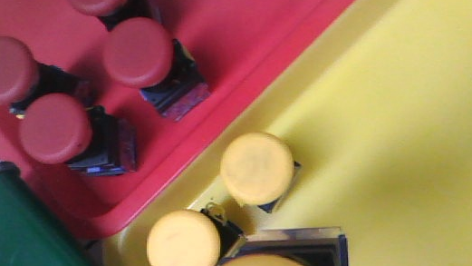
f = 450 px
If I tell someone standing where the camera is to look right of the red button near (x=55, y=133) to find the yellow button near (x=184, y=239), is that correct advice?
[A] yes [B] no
A
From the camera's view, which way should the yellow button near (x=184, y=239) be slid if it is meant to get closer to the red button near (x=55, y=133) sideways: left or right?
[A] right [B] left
B
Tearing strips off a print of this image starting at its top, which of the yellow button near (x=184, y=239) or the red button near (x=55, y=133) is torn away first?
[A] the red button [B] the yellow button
A
